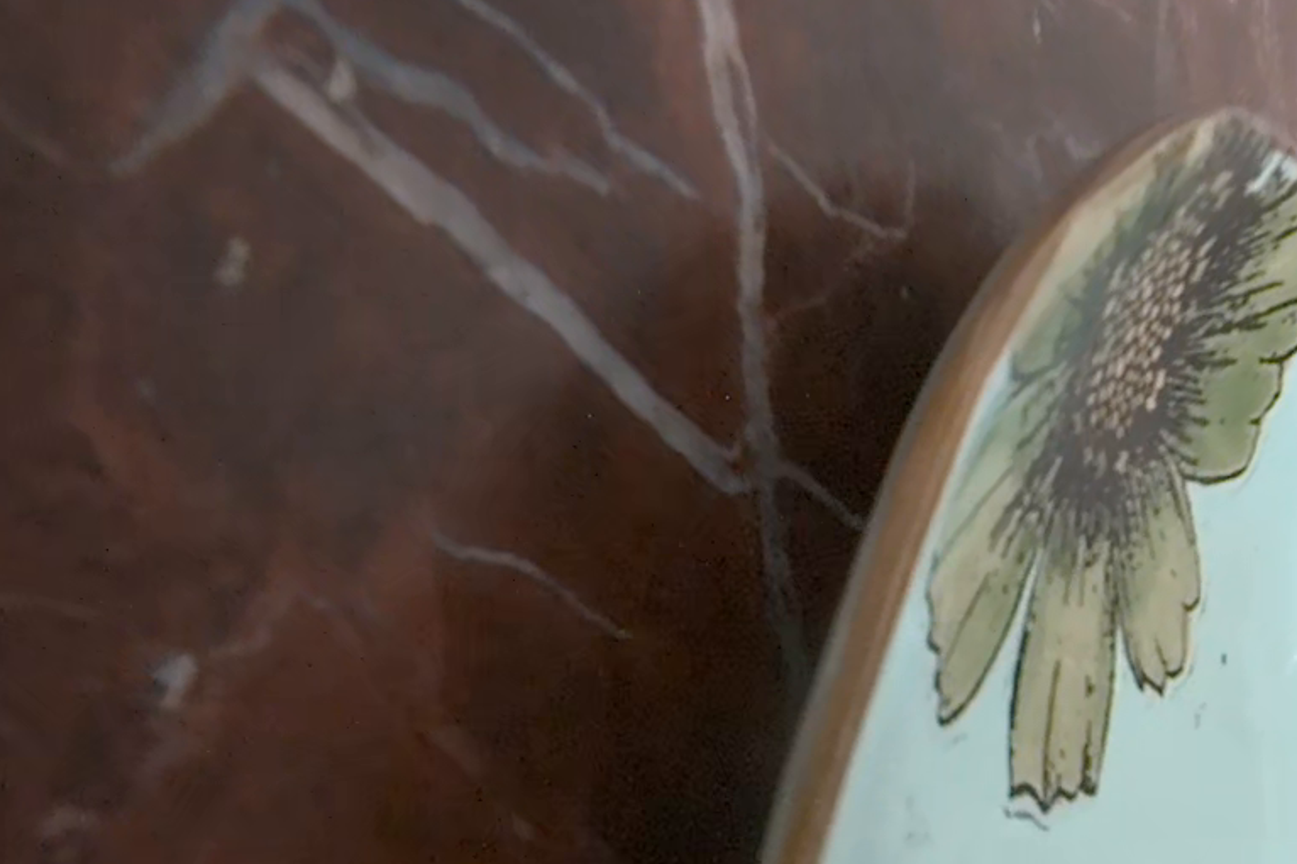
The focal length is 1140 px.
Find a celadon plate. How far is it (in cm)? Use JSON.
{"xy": [1043, 851], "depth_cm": 13.4}
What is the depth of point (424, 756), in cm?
8.0
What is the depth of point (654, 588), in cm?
9.5
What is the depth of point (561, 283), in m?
0.086
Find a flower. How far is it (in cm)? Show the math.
Position in the image: (1055, 519)
Endpoints: (1011, 715), (1255, 122)
Apparent span = sqrt((1255 - 1011)**2 + (715 - 122)**2) = 641 px
Actual span ~ 6.5 cm
Distance = focal length * actual span / apparent span = 1140 * 6.5 / 641 = 11.6 cm
